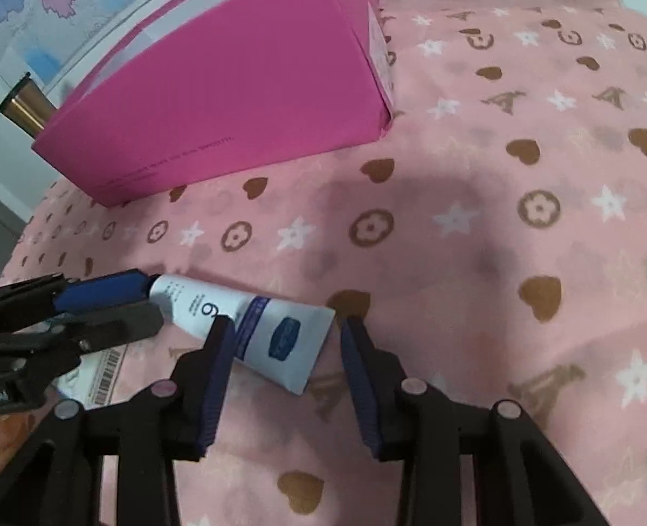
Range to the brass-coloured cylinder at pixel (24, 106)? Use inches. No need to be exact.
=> 13in
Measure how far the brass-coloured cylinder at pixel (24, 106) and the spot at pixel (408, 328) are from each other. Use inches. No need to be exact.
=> 25in
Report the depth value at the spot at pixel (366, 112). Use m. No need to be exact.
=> 0.16m
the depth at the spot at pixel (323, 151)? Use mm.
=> 191mm
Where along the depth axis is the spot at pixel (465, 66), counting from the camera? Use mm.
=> 181mm
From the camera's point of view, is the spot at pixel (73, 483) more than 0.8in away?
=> Yes
